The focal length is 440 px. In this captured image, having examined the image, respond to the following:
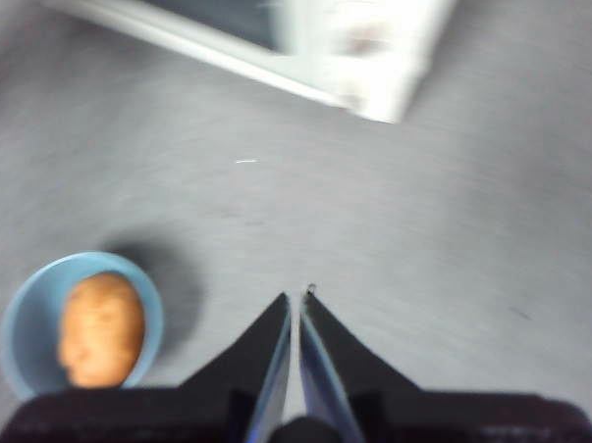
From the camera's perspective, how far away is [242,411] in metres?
0.065

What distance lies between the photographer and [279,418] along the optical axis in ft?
0.359

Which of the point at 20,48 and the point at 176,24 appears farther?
the point at 20,48

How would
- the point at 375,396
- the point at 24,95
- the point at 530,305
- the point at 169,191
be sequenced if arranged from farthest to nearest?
the point at 24,95 > the point at 169,191 > the point at 530,305 > the point at 375,396

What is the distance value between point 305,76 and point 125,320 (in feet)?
0.829

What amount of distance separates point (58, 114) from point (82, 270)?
176mm

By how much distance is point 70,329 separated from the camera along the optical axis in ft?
1.162

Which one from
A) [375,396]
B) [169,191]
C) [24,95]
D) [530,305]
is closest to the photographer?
[375,396]

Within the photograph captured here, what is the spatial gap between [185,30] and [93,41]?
12.9 centimetres

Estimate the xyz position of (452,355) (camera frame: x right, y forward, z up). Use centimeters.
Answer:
(13.5, 38.5, -11.6)

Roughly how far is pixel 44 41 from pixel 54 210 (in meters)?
0.186

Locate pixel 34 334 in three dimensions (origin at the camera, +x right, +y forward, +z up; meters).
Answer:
(-0.217, 0.372, -0.094)

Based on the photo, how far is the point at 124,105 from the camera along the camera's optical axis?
44.9cm

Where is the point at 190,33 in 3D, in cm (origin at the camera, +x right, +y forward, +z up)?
(-9.5, 40.2, 17.1)

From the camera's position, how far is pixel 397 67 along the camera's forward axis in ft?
1.007

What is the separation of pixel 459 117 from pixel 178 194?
0.283m

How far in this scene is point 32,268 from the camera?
421mm

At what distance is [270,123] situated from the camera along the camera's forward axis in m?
0.437

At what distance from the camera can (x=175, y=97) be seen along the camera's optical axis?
0.448m

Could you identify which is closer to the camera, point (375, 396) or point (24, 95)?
point (375, 396)

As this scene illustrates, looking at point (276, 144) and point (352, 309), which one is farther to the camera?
point (276, 144)

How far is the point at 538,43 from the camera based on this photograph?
440mm

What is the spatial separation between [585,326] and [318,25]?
33.5cm
